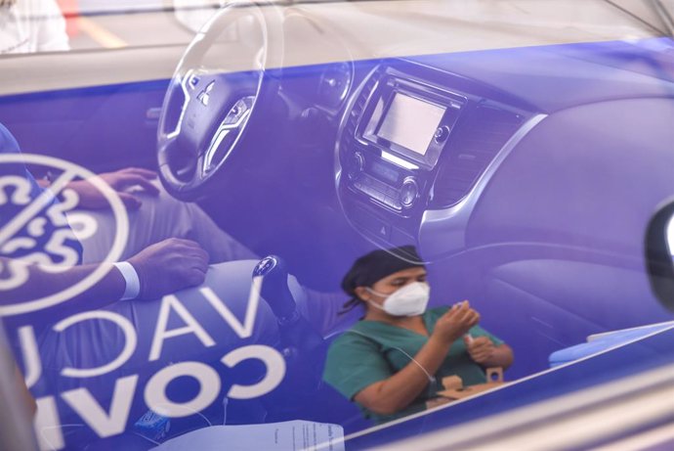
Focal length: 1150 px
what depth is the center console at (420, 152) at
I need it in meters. 2.304 m
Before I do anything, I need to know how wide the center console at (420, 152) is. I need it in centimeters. 32.1 cm
